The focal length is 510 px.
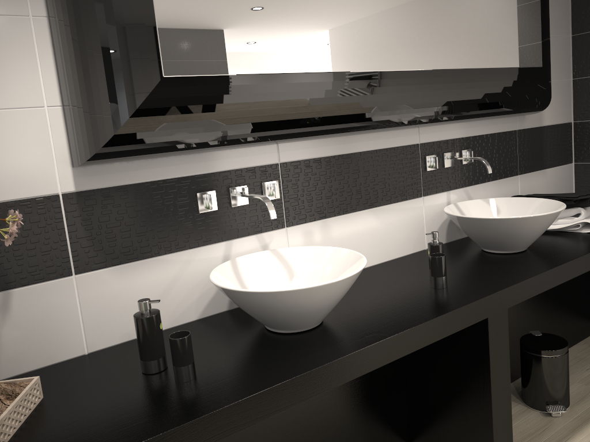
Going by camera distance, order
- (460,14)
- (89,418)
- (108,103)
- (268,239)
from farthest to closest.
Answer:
1. (460,14)
2. (268,239)
3. (108,103)
4. (89,418)

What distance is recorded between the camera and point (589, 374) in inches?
114

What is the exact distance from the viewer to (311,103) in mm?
1926

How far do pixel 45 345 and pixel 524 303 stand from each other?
8.09 feet

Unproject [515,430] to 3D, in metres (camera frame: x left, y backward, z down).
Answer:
(-1.06, -2.46, 1.09)

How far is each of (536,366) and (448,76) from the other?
151cm

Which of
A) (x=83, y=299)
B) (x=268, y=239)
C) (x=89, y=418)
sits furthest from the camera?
(x=268, y=239)

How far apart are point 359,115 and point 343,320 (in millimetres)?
835

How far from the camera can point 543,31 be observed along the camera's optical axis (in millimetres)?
2726

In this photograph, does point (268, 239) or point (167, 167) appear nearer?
point (167, 167)

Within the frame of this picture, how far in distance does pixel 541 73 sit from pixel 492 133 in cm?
40

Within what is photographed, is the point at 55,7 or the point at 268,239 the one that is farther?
the point at 268,239

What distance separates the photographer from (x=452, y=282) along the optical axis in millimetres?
2124

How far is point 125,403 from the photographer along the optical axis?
1.39 metres

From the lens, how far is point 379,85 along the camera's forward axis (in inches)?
82.5

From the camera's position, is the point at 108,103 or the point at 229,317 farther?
the point at 229,317

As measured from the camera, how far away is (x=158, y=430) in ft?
4.08

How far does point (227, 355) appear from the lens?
1.63 metres

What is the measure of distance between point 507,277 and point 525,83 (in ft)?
3.74

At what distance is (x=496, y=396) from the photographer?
79.0 inches

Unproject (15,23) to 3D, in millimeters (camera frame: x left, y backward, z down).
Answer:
(860, -1573, -556)

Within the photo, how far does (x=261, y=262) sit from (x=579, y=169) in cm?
253

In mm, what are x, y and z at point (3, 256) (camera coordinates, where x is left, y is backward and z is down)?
(910, -1595, 165)
